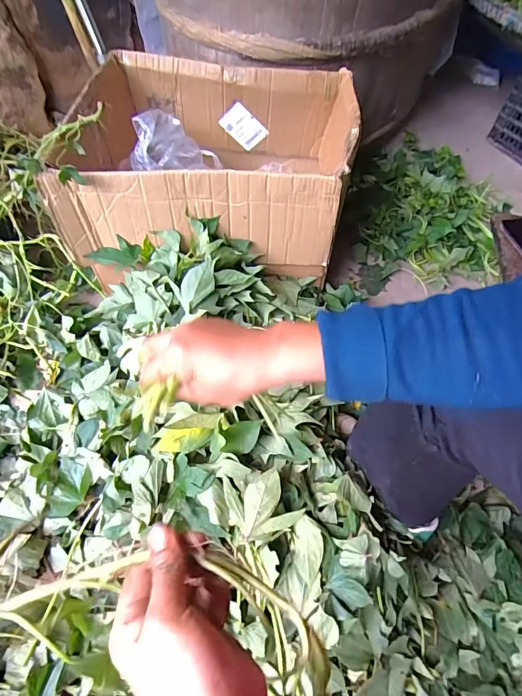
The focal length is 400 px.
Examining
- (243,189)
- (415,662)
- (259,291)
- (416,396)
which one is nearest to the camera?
(416,396)

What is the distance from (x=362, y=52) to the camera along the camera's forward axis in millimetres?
989

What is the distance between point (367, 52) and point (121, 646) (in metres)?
1.220

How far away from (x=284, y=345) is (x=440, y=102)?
1923mm

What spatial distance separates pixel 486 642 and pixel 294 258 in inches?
28.72

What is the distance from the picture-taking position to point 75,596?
1.830ft

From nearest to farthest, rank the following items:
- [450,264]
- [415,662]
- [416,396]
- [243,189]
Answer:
1. [416,396]
2. [415,662]
3. [243,189]
4. [450,264]

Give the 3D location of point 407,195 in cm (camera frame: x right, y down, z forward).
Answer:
(41.2, -42.7, 115.3)

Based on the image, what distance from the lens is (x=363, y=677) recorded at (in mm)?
531

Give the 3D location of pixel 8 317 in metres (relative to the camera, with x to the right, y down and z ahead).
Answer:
(-0.543, -0.064, 0.870)

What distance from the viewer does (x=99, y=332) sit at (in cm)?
85.0

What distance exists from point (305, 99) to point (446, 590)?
1032 millimetres

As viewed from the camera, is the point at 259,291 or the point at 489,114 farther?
the point at 489,114

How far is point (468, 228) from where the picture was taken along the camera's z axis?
116.2 centimetres

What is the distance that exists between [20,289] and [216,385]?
753 millimetres

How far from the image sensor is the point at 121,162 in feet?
3.065

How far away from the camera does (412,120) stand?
155.8cm

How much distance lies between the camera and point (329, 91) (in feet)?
3.130

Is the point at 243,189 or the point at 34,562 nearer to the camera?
the point at 34,562

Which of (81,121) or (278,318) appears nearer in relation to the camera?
(81,121)

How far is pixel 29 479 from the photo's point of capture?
0.682m

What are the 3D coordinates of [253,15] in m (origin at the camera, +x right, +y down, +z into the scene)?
(-0.016, -0.692, 0.867)

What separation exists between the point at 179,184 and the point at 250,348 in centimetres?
51.3
